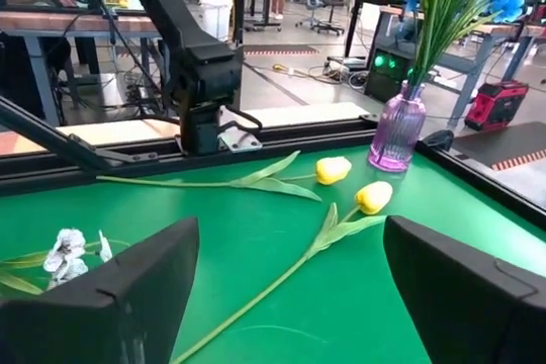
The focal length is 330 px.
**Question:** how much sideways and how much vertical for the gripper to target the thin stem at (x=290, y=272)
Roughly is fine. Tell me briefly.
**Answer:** Just 23 millimeters to the right and 142 millimeters down.

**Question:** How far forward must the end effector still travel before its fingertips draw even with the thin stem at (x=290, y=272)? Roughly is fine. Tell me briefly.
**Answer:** 172 millimeters in the pointing direction.

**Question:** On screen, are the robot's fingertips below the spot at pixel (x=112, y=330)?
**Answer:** No.

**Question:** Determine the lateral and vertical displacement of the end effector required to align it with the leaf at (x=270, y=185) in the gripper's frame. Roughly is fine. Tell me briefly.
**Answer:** It's 8 millimeters to the right and 107 millimeters down.

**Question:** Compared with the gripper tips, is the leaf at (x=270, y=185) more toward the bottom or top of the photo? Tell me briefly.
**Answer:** The leaf at (x=270, y=185) is nearer the top of the photo than the gripper tips.

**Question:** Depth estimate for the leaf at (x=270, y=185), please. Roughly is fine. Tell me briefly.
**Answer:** Roughly 442 millimeters from the viewpoint.

